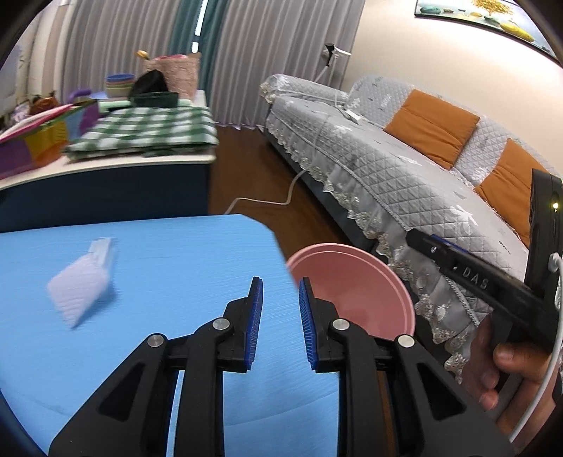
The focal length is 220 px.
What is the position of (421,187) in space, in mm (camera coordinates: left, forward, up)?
(-382, 497, 115)

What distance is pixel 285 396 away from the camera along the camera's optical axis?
0.165 meters

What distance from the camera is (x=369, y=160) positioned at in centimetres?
66.4

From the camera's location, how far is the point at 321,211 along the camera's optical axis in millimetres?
1023

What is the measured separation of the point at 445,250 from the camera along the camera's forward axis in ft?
0.427

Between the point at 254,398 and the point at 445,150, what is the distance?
3.982 feet

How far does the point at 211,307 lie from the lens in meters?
0.224

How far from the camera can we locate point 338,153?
809 mm

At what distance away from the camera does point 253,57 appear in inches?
60.66

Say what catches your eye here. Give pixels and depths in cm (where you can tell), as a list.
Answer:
- cluttered side counter (140, 181): 25.8 cm
- bin (355, 281): 43.8 cm
- clear plastic wrapper (82, 287)

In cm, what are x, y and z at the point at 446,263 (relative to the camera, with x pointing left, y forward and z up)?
(-11.1, 11.4, -2.3)

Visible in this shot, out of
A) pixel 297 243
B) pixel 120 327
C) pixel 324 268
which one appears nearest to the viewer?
pixel 120 327

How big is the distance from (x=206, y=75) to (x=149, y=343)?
2.124m

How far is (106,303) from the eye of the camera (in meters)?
0.180

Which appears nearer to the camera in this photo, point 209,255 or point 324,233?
point 209,255

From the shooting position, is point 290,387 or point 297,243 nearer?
point 290,387

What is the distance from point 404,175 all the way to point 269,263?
19.40 inches

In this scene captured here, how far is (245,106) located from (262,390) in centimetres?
220.9
